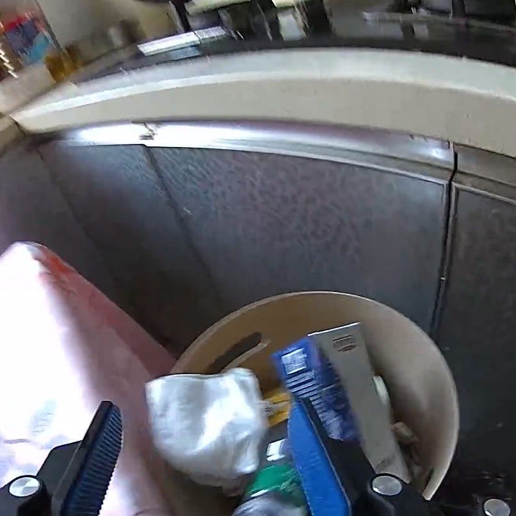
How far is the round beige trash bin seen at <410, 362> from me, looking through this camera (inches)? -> 10.6
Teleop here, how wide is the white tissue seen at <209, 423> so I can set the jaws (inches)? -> 3.2
